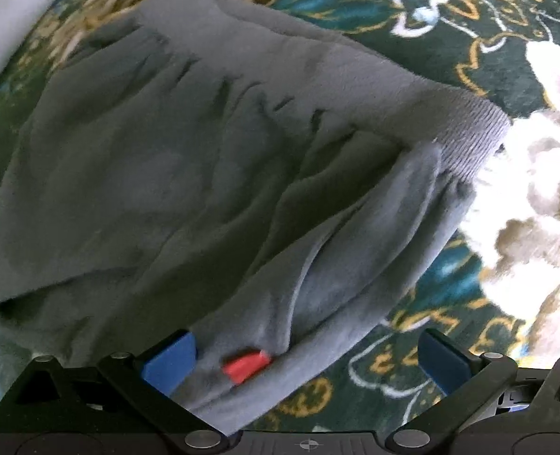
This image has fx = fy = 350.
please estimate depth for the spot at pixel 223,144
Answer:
0.178m
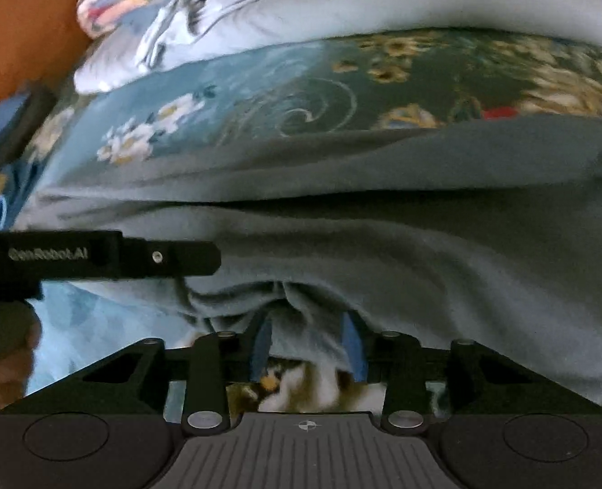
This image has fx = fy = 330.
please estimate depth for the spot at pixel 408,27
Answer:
0.317m
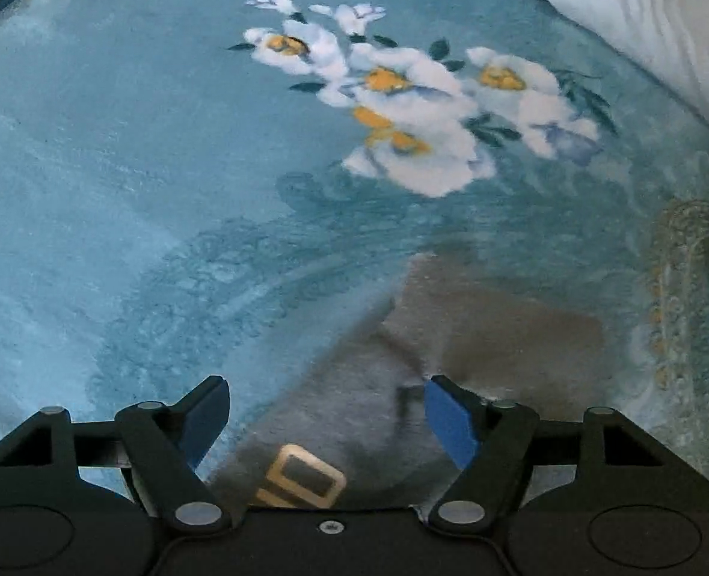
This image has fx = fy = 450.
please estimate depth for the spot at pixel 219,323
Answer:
0.185m
